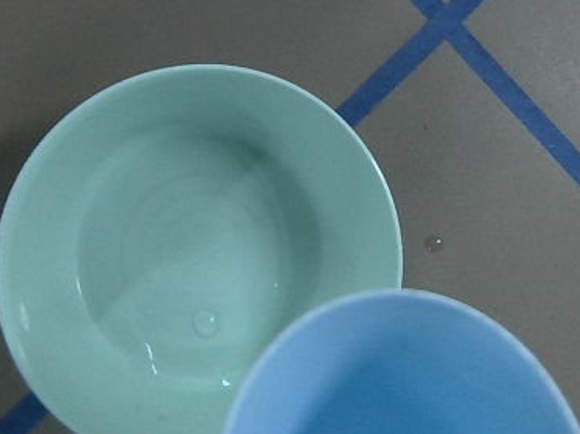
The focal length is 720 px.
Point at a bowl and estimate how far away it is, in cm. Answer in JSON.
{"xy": [201, 204], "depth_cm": 25.5}
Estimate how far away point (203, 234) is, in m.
0.25
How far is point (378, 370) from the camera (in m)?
0.15
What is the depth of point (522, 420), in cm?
14.3
